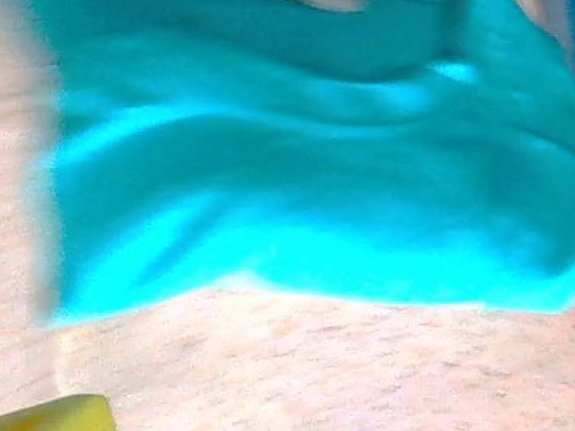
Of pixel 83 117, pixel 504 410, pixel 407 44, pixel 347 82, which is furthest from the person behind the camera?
pixel 504 410

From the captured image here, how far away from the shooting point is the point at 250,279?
0.826 feet

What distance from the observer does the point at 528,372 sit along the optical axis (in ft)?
0.937

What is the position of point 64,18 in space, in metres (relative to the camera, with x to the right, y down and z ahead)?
(-0.066, -0.059, 0.186)

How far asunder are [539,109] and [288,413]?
169 mm

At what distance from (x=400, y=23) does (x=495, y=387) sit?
0.583 feet

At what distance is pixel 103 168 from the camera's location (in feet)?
0.617

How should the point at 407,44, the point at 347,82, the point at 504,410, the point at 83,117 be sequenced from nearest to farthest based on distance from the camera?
the point at 83,117, the point at 347,82, the point at 407,44, the point at 504,410

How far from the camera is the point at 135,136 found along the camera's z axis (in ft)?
0.609

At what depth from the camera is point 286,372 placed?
0.253m

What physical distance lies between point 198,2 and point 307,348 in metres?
0.145

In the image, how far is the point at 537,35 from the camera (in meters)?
0.248

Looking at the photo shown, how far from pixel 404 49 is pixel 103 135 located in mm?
114

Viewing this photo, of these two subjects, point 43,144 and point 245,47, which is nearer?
point 245,47

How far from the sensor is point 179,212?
7.45 inches

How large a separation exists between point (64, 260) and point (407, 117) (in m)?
0.125

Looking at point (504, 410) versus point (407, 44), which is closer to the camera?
point (407, 44)

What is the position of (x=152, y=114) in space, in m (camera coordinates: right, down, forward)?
(-0.040, -0.031, 0.184)

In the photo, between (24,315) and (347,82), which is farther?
(24,315)

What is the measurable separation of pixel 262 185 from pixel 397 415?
13.7 centimetres

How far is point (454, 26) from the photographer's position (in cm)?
23.7

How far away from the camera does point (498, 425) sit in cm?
27.9

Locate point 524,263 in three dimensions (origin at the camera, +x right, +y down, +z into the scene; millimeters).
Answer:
(96, 20, 231)
